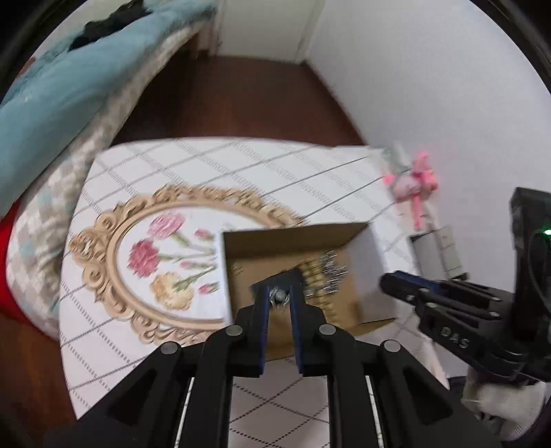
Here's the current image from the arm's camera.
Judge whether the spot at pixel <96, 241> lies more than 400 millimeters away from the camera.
No.
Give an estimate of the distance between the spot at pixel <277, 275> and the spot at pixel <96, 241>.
248 millimeters
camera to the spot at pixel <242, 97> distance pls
I'd say 1139 millimeters.
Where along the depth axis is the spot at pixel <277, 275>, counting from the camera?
Approximately 201 millimeters.
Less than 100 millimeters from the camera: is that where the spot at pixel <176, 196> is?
No.
